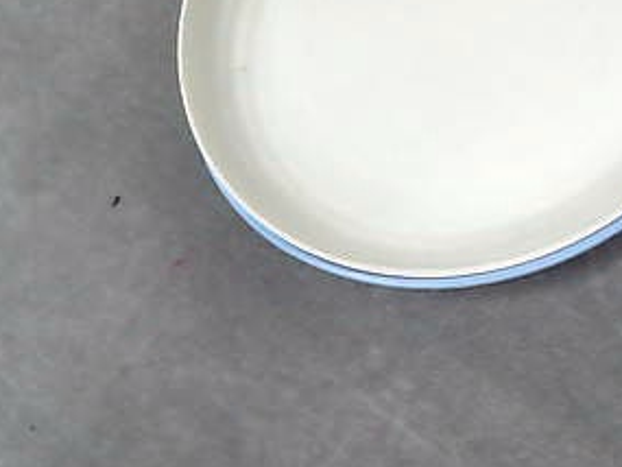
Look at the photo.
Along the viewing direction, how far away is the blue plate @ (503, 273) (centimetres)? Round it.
I'd estimate 33 centimetres.
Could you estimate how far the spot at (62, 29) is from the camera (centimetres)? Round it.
About 45 centimetres from the camera.
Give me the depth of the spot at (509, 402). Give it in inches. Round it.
Approximately 13 inches.
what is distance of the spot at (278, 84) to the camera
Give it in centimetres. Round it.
The spot at (278, 84) sits about 40 centimetres away.
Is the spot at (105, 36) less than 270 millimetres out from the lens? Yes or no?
No
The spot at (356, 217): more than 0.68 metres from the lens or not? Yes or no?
No
